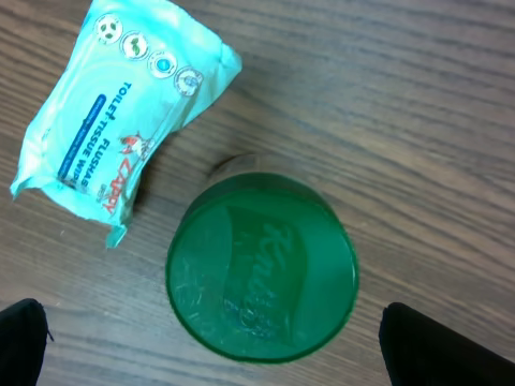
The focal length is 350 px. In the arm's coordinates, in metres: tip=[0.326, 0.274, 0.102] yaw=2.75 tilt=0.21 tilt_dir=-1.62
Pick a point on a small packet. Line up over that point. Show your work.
Small packet: pixel (152, 68)
Spot straight below the gripper: (220, 282)
Offset right in the picture ≈ -0.037 m
Offset up in the picture ≈ 0.074 m
Picture right, in the arm's axes = (cos(yaw), sin(yaw)) = (cos(2.75), sin(2.75)) = (-0.924, 0.382)
Picture up, in the arm's axes = (-sin(yaw), cos(yaw)) = (-0.382, -0.924)
Move = offset right * picture right + offset up * picture up = -0.037 * (-0.924, 0.382) + 0.074 * (-0.382, -0.924) = (0.006, -0.083) m
Target = tip + move = (0.326, 0.274) + (0.006, -0.083) = (0.332, 0.191) m
Length of the move = sqrt(0.006^2 + (-0.083)^2) = 0.083 m
Lined up before moving (within 0.02 m)? 0.083 >= 0.02, so no
